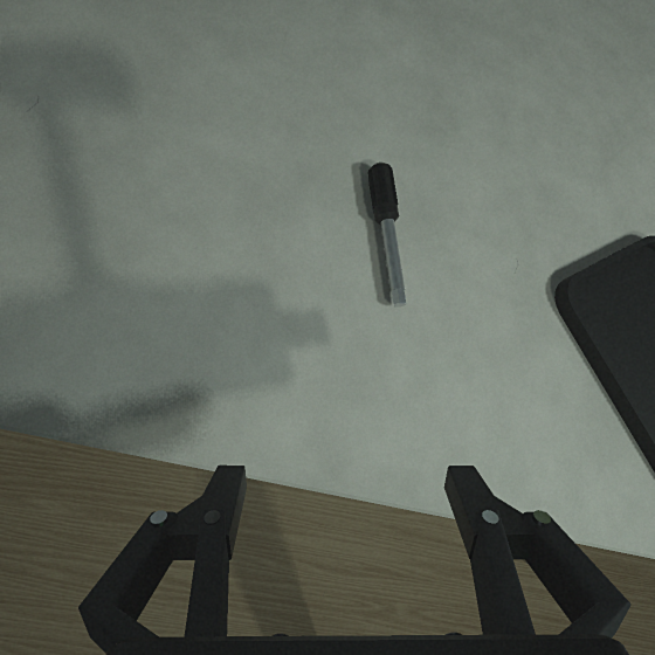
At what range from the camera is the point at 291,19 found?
1.025 feet

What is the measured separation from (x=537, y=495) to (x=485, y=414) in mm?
59

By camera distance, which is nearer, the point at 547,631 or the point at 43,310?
the point at 43,310

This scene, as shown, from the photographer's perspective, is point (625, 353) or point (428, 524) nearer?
point (625, 353)

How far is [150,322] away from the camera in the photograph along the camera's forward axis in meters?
0.226

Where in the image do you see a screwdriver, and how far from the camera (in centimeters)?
(386, 219), 26.9 centimeters

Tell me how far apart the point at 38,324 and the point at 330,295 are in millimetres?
161

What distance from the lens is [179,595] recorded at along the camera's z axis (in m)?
0.794

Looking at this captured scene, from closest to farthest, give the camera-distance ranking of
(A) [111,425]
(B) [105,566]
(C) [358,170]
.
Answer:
(A) [111,425] < (C) [358,170] < (B) [105,566]

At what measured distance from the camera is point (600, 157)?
0.361 meters

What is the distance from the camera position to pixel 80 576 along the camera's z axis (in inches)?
30.03

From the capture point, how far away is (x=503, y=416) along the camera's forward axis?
0.873 ft

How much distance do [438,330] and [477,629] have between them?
980 millimetres

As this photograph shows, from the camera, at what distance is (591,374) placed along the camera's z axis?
293mm

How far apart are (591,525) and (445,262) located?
0.196 m

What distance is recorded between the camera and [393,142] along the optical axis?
1.001ft

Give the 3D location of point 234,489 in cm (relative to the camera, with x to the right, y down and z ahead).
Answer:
(-2.9, 5.1, 12.8)

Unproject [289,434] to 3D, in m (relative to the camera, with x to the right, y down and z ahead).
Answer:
(-0.021, 0.060, 0.228)
